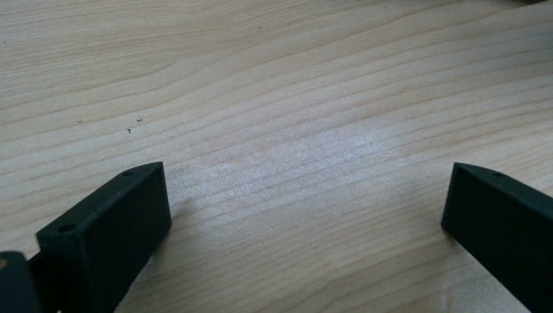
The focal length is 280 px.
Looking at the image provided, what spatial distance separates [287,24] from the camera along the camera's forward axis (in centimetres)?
16.6

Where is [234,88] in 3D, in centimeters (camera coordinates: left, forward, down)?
(2.3, 15.2, -3.7)

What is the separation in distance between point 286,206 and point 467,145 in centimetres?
9.5

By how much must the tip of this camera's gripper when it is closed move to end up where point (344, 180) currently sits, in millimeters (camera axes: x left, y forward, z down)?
(-22, 17, 4)

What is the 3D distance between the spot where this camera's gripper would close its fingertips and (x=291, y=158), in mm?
22

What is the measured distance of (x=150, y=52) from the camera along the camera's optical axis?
160 mm

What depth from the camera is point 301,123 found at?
14.4 centimetres

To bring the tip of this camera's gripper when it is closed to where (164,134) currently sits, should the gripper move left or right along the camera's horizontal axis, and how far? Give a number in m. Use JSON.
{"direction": "left", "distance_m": 0.065}

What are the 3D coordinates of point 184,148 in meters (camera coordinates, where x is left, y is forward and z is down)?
(0.045, 0.138, -0.004)

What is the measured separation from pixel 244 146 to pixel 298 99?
3.9 centimetres

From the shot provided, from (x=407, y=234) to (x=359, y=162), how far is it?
38 millimetres

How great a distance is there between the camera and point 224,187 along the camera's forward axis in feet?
0.430

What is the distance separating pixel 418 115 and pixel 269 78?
0.263 feet

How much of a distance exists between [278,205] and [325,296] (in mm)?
41

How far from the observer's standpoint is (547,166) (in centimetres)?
13.6

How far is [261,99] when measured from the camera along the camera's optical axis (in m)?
0.150

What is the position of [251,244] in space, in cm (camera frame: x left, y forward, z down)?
(1.1, 11.9, 3.7)

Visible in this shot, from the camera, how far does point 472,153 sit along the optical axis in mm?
137

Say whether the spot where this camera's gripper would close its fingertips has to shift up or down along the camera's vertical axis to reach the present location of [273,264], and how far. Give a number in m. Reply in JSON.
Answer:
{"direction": "down", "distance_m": 0.037}

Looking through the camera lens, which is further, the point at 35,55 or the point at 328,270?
the point at 35,55

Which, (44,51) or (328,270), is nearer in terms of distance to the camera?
(328,270)

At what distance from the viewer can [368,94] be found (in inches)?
6.02

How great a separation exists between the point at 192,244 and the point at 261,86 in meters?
0.087

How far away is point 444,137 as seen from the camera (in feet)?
0.458
